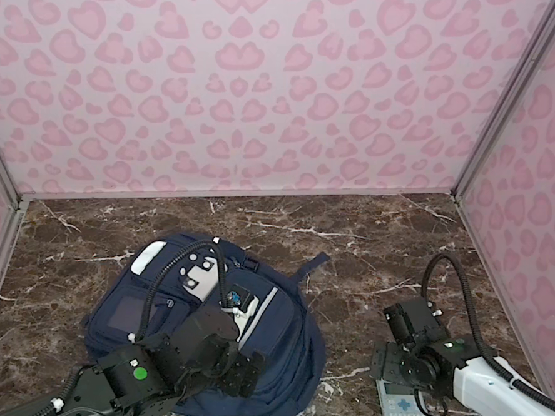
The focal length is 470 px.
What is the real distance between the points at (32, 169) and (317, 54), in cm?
74.9
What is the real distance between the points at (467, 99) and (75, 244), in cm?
97.0
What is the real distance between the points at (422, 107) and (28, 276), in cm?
98.8
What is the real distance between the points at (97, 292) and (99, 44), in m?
0.53
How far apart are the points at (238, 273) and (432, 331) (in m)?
0.42
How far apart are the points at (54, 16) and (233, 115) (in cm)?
42.3
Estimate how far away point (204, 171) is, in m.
1.21
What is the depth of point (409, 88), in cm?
103.9
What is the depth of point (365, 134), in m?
1.13
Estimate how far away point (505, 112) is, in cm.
104.7
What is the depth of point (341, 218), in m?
1.18
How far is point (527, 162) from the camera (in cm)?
102.1
